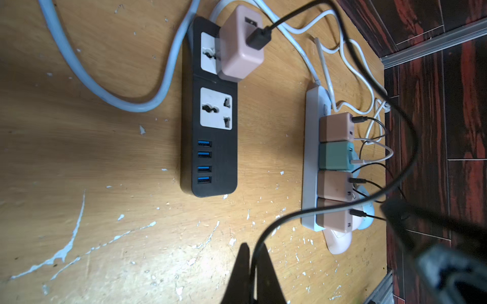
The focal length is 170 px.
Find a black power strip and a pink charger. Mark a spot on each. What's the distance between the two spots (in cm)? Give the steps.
Black power strip: at (208, 105), depth ≈ 16.3 cm
Pink charger: at (239, 59), depth ≈ 13.8 cm
Gap across the image ≈ 4.1 cm
Depth gap = 16.3 - 13.8 = 2.5 cm
Total distance = √(gap across the image² + depth gap²) = √(4.1² + 2.5²) = 4.8 cm
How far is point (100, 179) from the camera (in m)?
0.135
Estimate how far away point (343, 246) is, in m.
0.327
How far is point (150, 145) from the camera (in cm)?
15.7
